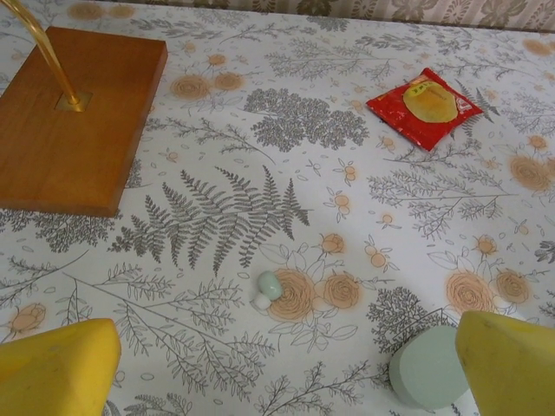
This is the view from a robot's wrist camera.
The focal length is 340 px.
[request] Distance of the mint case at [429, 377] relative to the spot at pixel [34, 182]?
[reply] 313 mm
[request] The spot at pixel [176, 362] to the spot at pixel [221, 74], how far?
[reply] 293 mm
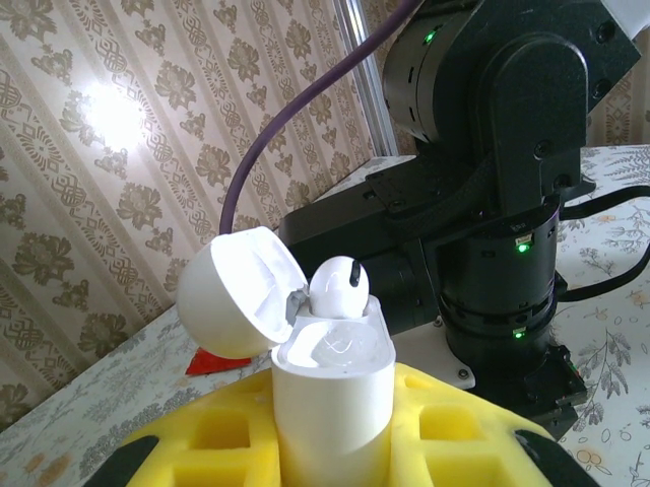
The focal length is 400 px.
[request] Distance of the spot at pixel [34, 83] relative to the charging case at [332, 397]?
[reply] 609 mm
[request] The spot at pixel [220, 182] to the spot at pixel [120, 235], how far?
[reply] 187 mm
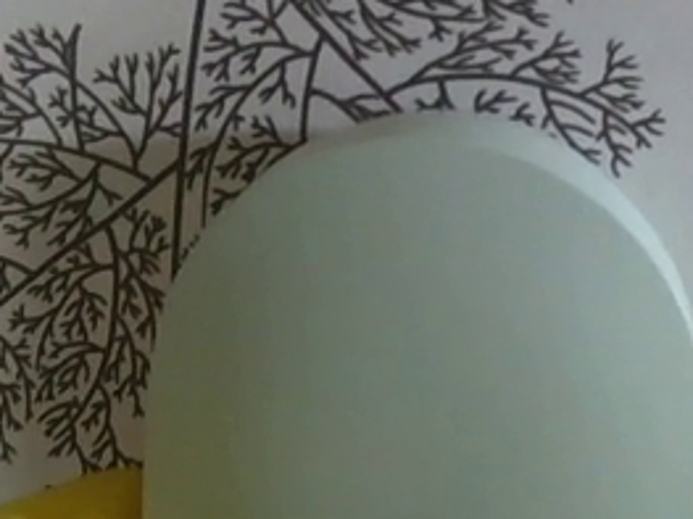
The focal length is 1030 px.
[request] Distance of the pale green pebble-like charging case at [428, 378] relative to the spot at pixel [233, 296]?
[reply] 15 mm
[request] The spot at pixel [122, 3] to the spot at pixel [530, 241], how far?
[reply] 48 mm
